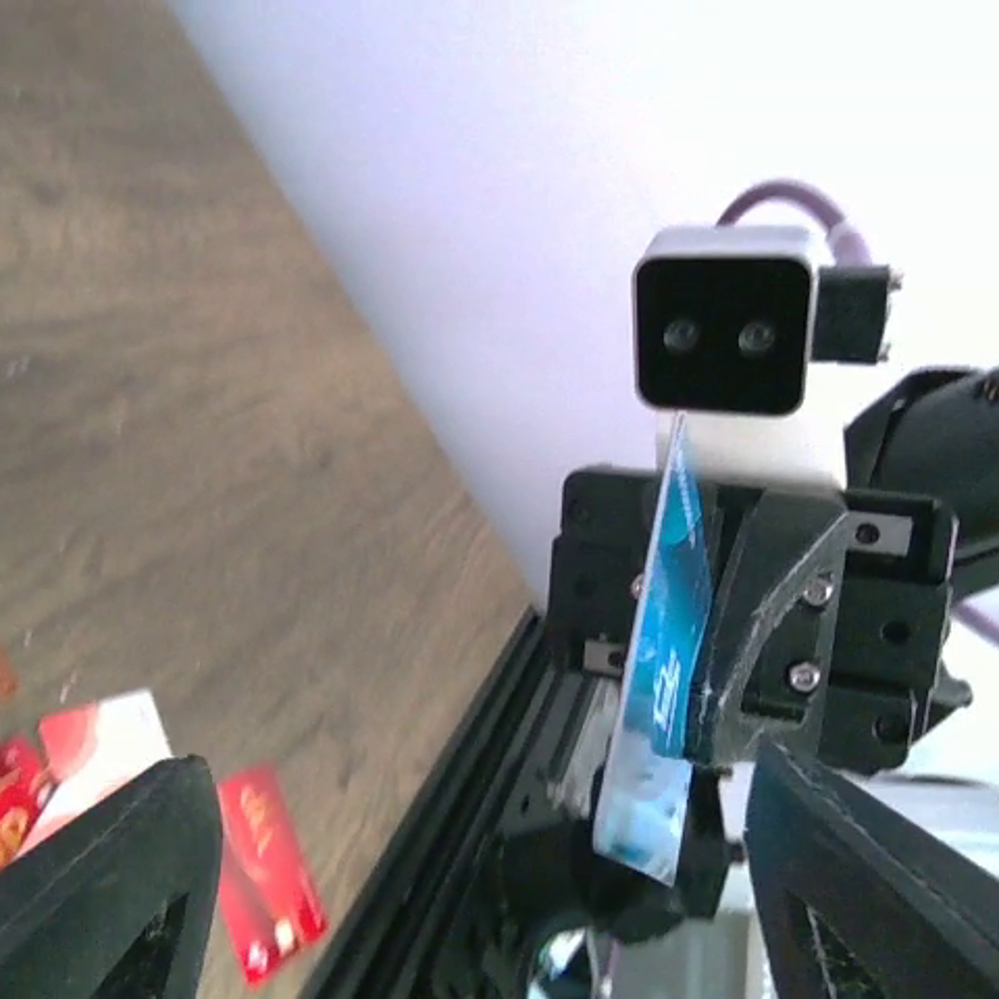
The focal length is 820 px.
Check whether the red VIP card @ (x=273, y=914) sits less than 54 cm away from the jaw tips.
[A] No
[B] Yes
B
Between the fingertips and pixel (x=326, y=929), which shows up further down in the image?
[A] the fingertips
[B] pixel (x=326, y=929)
B
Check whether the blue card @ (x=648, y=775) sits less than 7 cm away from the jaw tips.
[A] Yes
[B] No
A
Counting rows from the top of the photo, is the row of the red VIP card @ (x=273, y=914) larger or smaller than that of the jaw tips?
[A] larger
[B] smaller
A
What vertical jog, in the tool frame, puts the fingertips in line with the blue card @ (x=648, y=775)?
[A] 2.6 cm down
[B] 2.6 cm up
A
